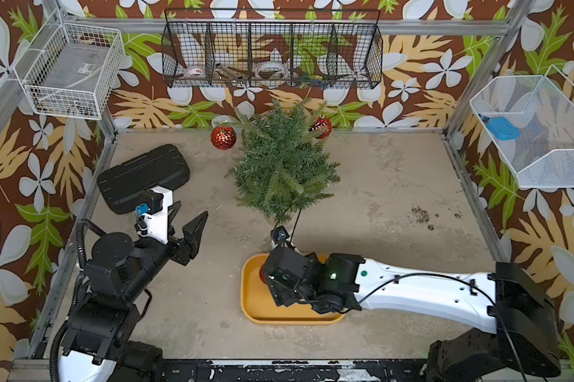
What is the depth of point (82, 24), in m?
0.92
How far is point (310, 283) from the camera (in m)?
0.59
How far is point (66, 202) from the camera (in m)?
1.01
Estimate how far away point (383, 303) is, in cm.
51.7
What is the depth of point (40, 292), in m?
0.88
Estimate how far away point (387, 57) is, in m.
1.03
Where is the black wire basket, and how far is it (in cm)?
(209, 47), 98.1 cm
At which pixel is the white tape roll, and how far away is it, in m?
(271, 69), 1.002 m
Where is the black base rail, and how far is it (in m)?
(202, 378), 0.765 m
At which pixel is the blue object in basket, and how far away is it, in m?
(504, 128), 0.870 m
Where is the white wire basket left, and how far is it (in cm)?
(68, 71), 87.2 cm
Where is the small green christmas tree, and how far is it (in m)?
(281, 167), 0.773 m
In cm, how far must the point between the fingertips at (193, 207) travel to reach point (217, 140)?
15.7
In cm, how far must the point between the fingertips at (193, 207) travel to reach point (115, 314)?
23.5
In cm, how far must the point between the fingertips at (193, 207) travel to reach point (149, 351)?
28.7
